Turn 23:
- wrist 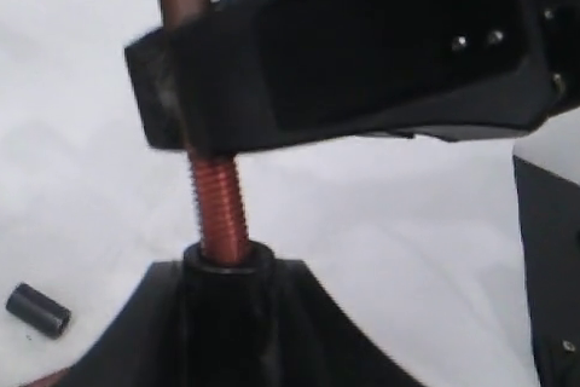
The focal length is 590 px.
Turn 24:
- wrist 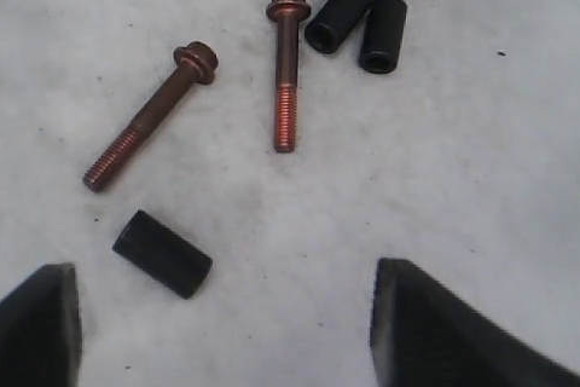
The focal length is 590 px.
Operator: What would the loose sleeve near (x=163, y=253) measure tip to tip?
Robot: 1.3 inches
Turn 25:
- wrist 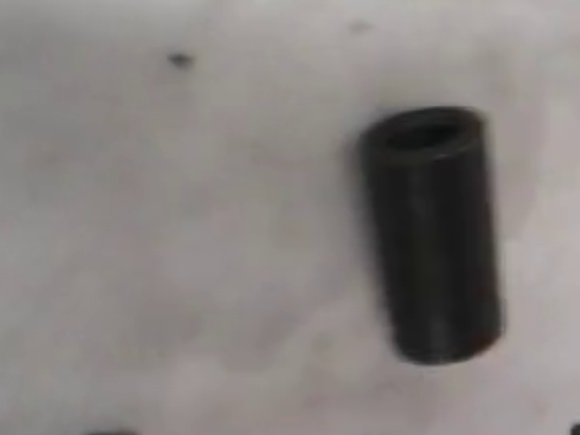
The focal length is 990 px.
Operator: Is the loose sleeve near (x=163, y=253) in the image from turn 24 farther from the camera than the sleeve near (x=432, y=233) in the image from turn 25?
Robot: yes
